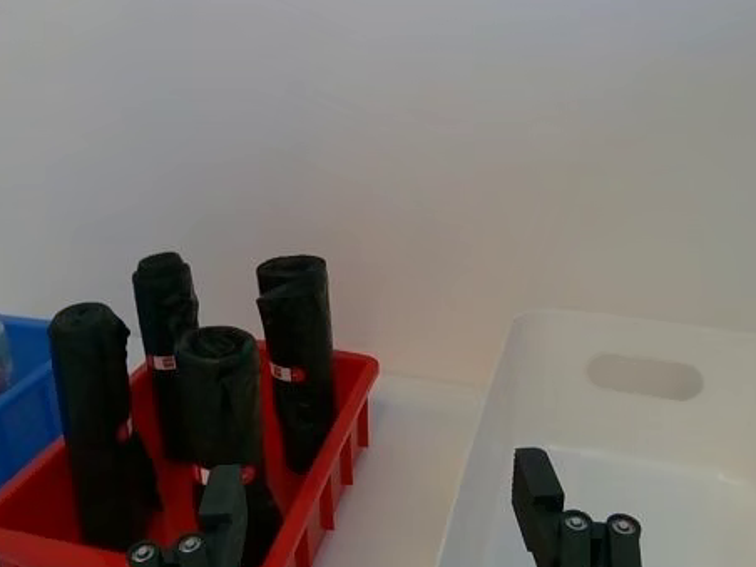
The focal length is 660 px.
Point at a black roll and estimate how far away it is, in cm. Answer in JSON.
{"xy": [293, 283], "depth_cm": 42.7}
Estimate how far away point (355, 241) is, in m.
0.584
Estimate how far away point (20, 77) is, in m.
0.617
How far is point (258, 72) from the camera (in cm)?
55.2
